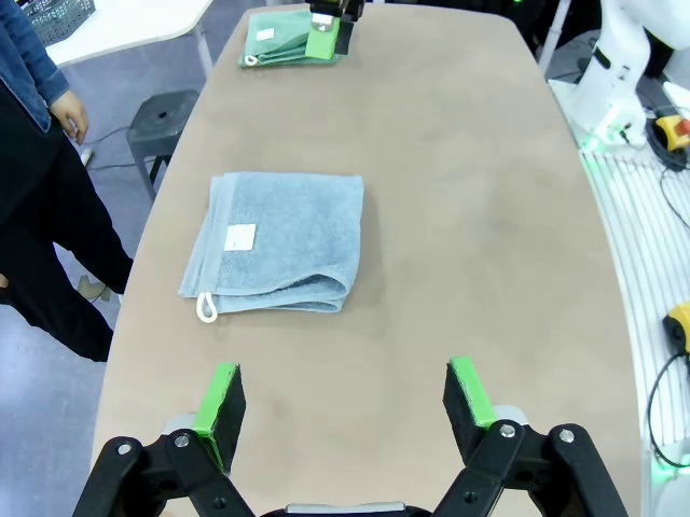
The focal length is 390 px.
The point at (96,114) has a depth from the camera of 192 cm.
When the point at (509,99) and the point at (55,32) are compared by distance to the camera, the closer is the point at (509,99).
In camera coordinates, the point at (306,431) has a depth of 34 cm.
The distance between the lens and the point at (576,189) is 47 cm.
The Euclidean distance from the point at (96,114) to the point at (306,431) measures 241 cm.
